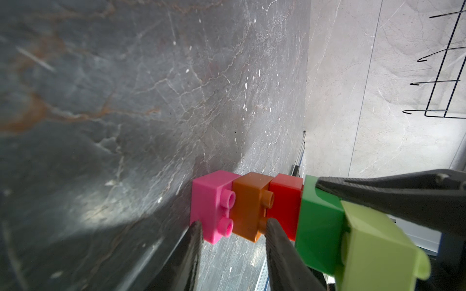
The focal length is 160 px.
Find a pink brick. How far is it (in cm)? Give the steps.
Location: (212, 195)
Opposite edges: (191, 203), (229, 209)
Size in pixels = √((229 − 191)² + (209 − 203)²) = 38 px
Physical size ≈ 2.3 cm
Depth = focal length × physical size / size in pixels = 160 × 2.3 / 38 = 9.7 cm
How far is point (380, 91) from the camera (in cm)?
53.4
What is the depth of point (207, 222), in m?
0.094
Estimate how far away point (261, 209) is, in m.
0.097
